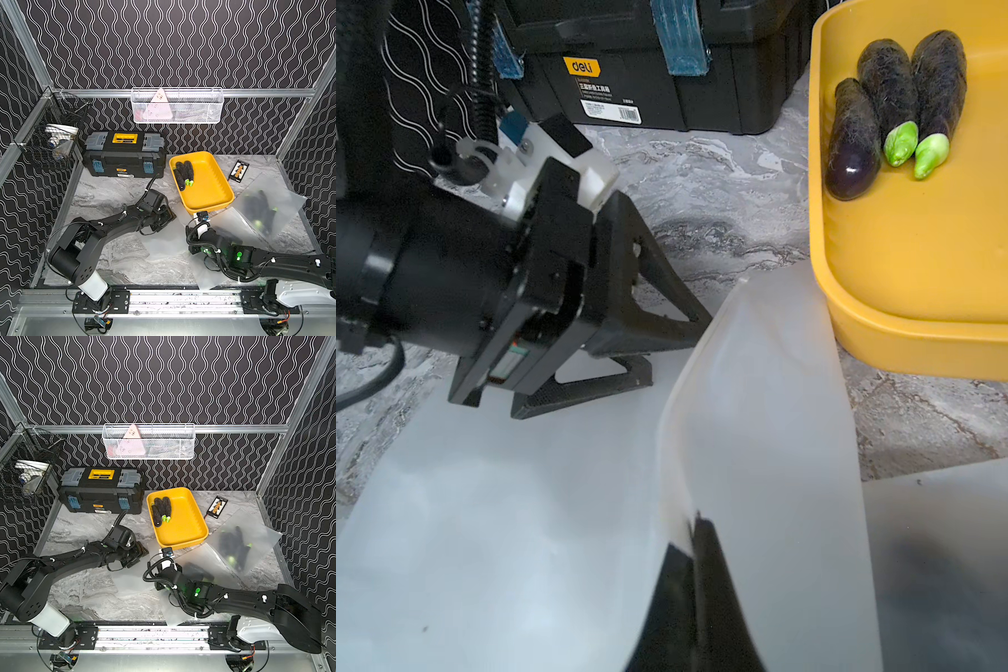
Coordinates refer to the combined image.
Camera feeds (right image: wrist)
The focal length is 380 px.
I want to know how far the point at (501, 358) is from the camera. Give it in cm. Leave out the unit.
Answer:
16.2
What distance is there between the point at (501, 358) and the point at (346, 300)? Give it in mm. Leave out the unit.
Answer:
52
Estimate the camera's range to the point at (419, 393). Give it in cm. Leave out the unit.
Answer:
33.6
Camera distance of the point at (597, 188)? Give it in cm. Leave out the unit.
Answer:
17.9
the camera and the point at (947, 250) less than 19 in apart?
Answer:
Yes.
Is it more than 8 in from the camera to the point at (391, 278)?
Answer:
No.
